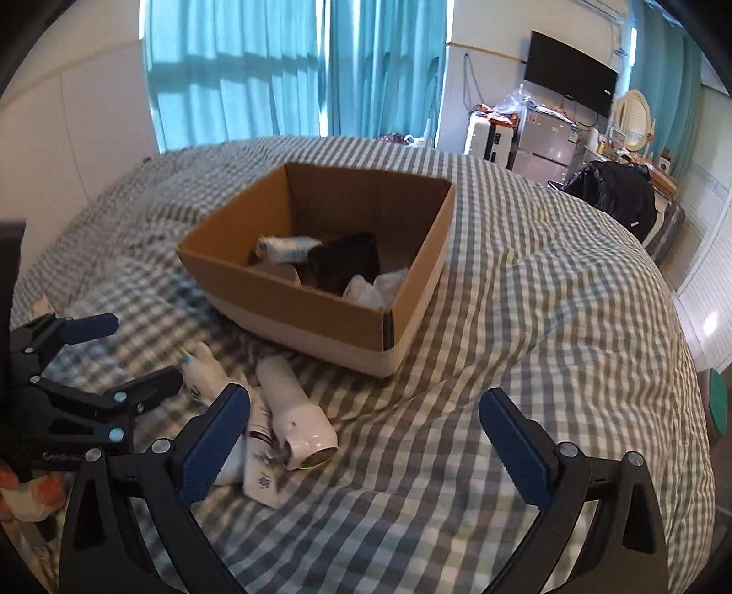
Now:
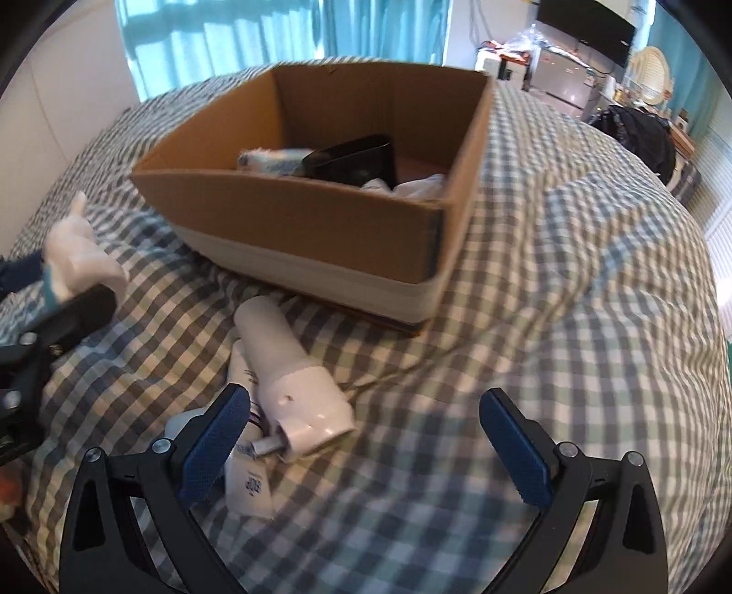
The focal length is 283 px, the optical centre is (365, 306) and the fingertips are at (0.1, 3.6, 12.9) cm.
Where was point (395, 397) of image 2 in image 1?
[369, 428]
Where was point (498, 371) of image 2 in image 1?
[445, 411]
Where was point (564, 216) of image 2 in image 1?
[516, 289]
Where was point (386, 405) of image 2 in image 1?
[363, 433]
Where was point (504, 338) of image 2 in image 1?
[451, 388]
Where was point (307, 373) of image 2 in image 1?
[307, 408]
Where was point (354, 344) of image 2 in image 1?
[342, 391]
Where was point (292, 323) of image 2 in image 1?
[298, 375]
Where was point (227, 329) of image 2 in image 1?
[248, 376]
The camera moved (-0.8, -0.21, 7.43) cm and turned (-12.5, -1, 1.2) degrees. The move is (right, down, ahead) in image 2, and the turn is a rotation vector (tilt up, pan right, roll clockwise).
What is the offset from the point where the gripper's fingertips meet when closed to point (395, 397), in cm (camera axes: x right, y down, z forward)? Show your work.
Same point in image 1: (369, 428)
Lens distortion: too large to triangulate
Depth by eye ≈ 14.7 cm
Right of the camera ≈ 1.6 cm
Down from the camera ≈ 4.9 cm
From the fingertips = (right, down, depth) - fingertips = (1.6, 4.9, 14.7) - (0.1, 3.6, 12.9) = (1.5, 1.3, 1.8) cm
Would closing now pinch that exact spot? maybe
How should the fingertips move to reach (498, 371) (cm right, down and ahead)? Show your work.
Same point in image 1: (445, 411)
Lens distortion: too large to triangulate
Depth by eye ≈ 14.8 cm
Right of the camera ≈ 7.7 cm
Down from the camera ≈ 3.8 cm
From the fingertips = (right, down, depth) - fingertips = (7.7, 3.8, 14.8) - (0.1, 3.6, 12.9) = (7.6, 0.2, 1.9) cm
Would closing now pinch that exact spot? no
